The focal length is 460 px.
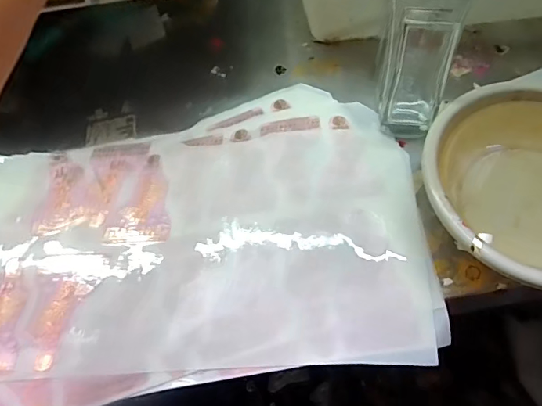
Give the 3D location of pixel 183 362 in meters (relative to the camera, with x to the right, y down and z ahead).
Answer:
(-0.064, 0.121, 0.362)

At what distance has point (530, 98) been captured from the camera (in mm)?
374

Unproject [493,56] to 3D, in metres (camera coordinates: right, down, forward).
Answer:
(0.251, -0.166, 0.481)

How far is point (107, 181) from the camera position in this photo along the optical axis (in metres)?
0.465

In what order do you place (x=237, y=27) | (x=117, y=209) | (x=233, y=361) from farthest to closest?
(x=237, y=27), (x=117, y=209), (x=233, y=361)

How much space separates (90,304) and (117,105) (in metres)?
0.226

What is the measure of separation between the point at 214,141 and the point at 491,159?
0.269 metres

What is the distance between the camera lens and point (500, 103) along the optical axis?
1.251 ft

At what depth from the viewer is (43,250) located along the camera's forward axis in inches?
16.92

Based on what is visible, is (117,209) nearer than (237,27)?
Yes

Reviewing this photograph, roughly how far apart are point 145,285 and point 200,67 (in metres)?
0.252

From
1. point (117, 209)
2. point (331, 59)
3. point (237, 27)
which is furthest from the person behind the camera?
point (237, 27)

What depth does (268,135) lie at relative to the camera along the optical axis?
452mm

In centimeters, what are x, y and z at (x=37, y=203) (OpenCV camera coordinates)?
(-21.3, -0.1, 46.2)

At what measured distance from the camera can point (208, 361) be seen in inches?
14.20

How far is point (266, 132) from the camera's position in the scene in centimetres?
45.4

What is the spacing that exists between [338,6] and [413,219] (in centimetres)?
23.7

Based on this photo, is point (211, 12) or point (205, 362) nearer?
point (205, 362)

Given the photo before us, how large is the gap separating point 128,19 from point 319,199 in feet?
1.186

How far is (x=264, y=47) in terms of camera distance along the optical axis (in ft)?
1.703

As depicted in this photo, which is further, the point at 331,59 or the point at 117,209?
the point at 331,59

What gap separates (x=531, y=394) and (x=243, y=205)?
773 millimetres

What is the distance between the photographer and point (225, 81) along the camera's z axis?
505mm
